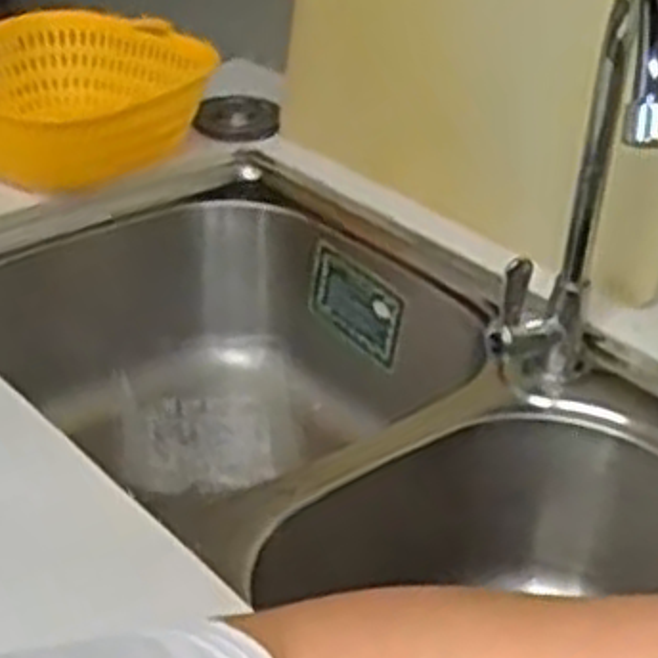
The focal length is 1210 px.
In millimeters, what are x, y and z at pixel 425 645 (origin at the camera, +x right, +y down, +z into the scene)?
(28, 91, 345)

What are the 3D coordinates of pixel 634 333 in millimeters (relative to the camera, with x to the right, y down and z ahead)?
(216, 4, 870)

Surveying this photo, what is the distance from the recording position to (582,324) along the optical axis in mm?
854

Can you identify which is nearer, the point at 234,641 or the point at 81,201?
the point at 234,641

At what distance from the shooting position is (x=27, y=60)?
127.4 centimetres

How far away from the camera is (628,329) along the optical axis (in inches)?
34.16

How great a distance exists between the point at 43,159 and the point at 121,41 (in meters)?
0.261

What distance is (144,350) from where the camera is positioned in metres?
1.156

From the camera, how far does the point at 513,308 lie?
81.5cm

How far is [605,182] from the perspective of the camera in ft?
2.661

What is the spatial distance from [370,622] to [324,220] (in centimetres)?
77.1

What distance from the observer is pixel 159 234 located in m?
1.129

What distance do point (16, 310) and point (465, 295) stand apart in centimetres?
40.8

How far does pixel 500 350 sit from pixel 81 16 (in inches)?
27.28

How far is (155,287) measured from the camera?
113.7cm

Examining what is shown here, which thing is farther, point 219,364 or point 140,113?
point 219,364

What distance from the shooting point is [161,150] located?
1.126 metres

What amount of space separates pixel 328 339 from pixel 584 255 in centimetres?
36.0

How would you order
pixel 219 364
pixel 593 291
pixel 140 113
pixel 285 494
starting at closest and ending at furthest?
pixel 285 494
pixel 593 291
pixel 140 113
pixel 219 364

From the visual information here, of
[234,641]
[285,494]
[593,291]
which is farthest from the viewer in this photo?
[593,291]

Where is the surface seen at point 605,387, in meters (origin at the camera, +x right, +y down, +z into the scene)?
(0.197, 0.042, 0.870)

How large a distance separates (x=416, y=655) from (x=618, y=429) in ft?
1.617
